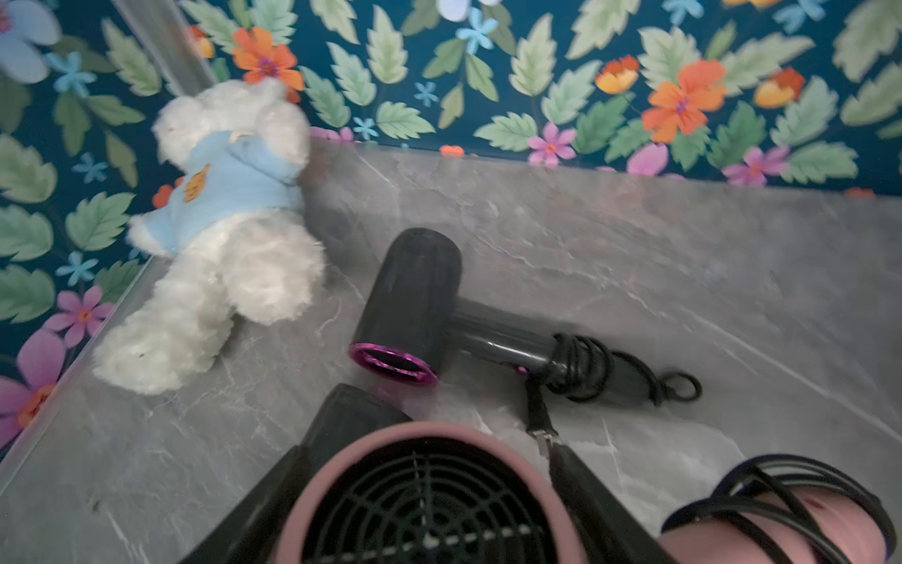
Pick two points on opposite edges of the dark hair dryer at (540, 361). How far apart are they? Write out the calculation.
Physical size ≈ 22.2 cm
Opposite edges: (373, 287), (636, 404)
Apparent size = √((636 - 373)² + (404 - 287)²) = 288 px
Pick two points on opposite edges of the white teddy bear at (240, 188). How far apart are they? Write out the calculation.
Physical size ≈ 28.3 cm
Opposite edges: (193, 374), (269, 79)
Apparent size = √((269 - 193)² + (374 - 79)²) = 305 px
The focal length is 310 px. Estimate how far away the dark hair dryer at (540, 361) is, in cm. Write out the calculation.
Distance from the camera = focal length × physical size / apparent size = 310 × 22.2 / 288 = 23.9 cm
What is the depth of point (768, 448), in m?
0.251
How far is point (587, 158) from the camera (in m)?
0.406
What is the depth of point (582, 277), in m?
0.331
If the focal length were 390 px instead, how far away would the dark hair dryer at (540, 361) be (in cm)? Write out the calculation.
Distance from the camera = focal length × physical size / apparent size = 390 × 22.2 / 288 = 30.1 cm
